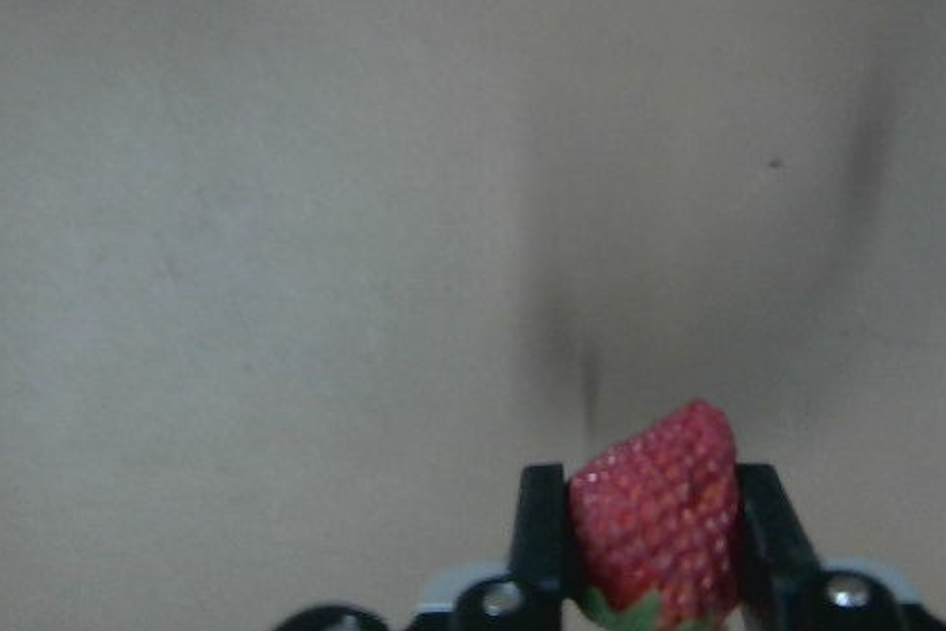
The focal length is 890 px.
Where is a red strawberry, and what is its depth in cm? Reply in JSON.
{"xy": [657, 499], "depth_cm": 13.5}
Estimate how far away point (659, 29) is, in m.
0.181
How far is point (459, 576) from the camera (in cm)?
20.6
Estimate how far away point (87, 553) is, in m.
0.207
